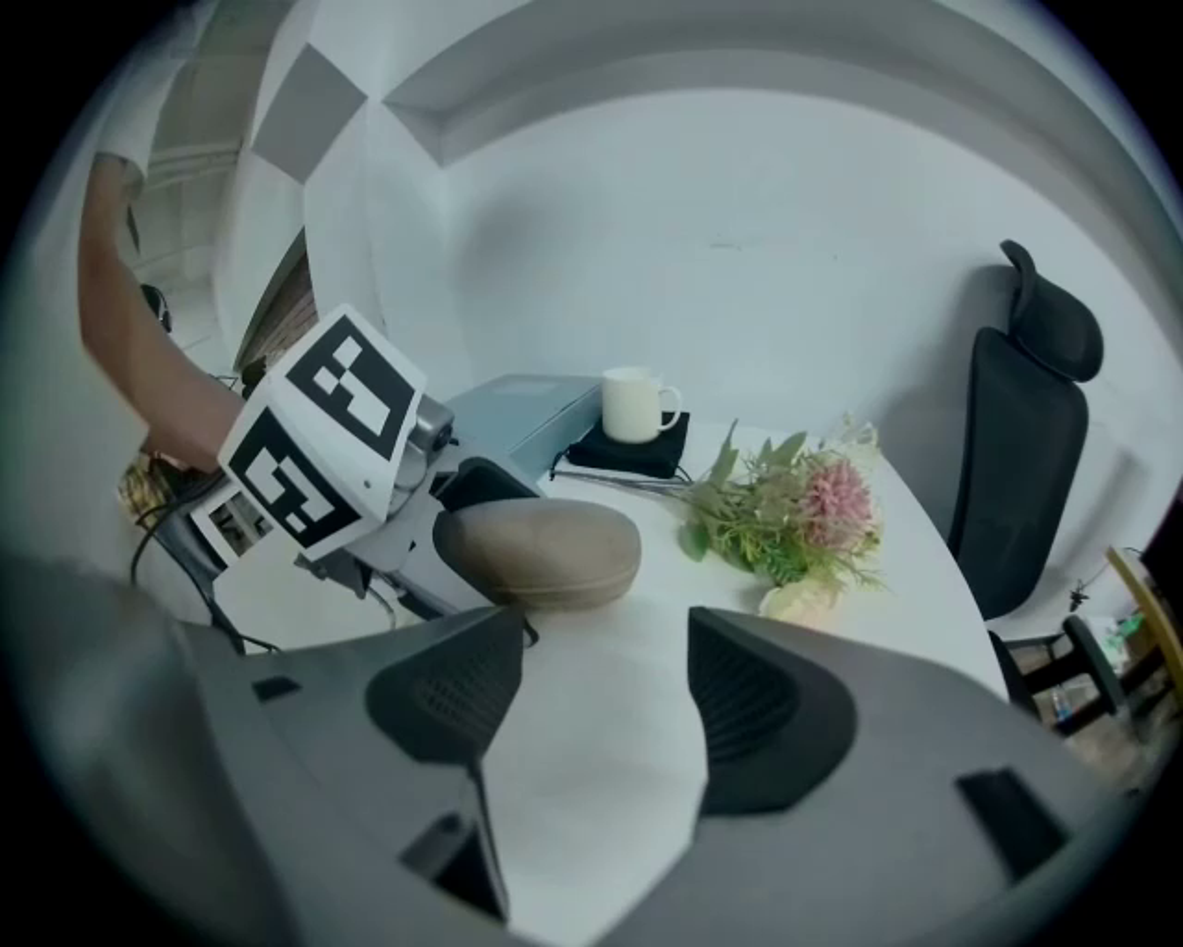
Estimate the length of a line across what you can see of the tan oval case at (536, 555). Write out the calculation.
Actual size ≈ 7.3 cm
Edge pixels: (536, 498), (536, 609)
Size in pixels = 609 − 498 = 111 px
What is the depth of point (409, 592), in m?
0.126
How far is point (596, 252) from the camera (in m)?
0.418
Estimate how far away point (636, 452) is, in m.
0.350
